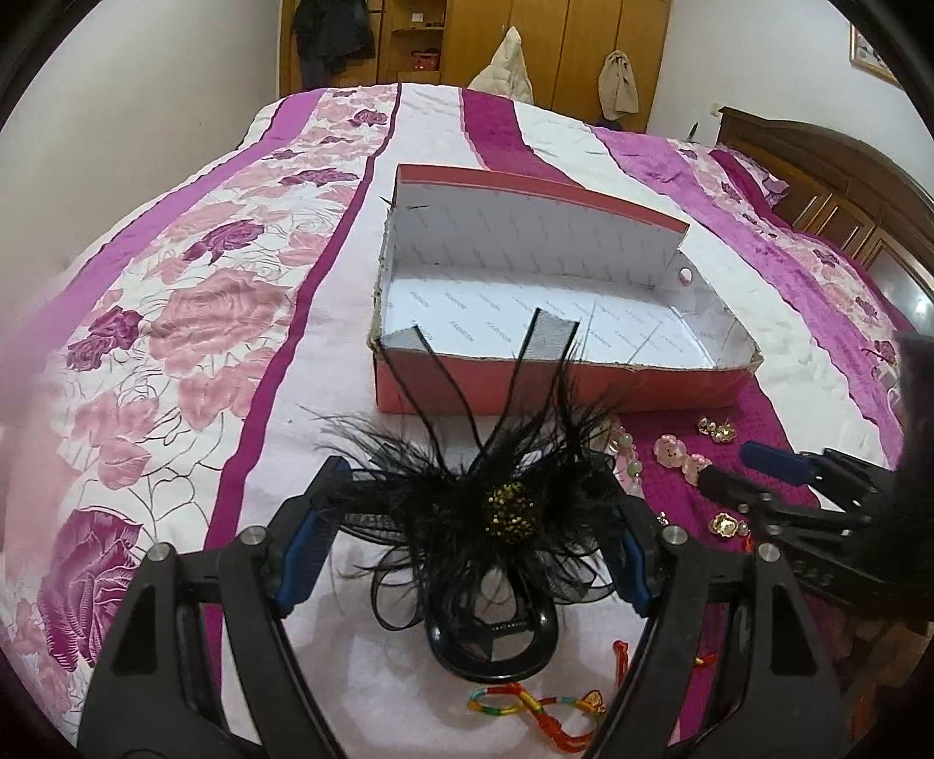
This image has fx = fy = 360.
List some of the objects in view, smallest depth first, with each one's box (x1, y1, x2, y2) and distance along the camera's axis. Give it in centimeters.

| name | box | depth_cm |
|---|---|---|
| beaded bracelet | [615, 426, 644, 499] | 18.1 |
| pink flower hair tie | [653, 434, 687, 468] | 18.2 |
| gold brooch | [697, 417, 736, 444] | 20.7 |
| red white cardboard box | [370, 165, 762, 416] | 30.0 |
| beige cloth bag | [469, 27, 534, 104] | 173.4 |

